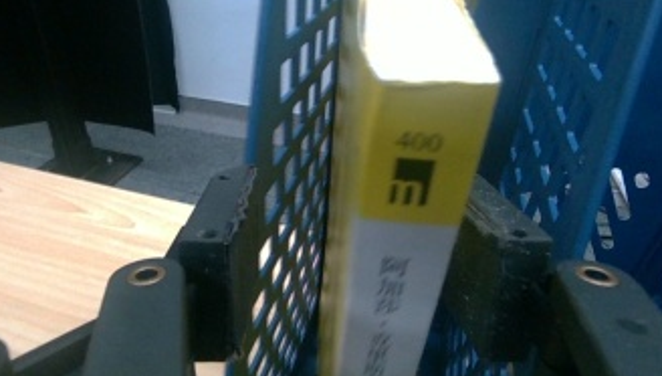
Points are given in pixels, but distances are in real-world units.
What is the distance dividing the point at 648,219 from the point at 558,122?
0.384 ft

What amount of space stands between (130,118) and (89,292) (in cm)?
123.7

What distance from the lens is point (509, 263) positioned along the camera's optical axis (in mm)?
73

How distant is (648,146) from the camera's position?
198mm

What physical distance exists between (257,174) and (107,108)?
59.14 inches

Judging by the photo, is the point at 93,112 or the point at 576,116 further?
the point at 93,112

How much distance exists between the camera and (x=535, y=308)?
0.075 meters

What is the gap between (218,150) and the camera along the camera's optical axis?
1743 millimetres

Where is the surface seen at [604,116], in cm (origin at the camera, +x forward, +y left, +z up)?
(10.1, -6.1, 1.6)

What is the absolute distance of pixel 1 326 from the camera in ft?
0.896

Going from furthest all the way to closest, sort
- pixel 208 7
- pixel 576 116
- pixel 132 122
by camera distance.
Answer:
pixel 208 7, pixel 132 122, pixel 576 116

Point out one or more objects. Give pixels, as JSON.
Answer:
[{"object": "thick yellow-spined book", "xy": [414, 114]}, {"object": "blue mesh file rack", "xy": [293, 83]}]

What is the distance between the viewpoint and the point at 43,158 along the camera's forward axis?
1575 millimetres

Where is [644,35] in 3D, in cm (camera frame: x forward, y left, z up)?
(9.0, -6.3, 3.1)

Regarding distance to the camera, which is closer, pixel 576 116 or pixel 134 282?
pixel 134 282

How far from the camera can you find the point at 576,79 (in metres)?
0.128

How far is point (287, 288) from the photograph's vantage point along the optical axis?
7.47 inches

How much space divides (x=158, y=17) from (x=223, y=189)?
1.882 m
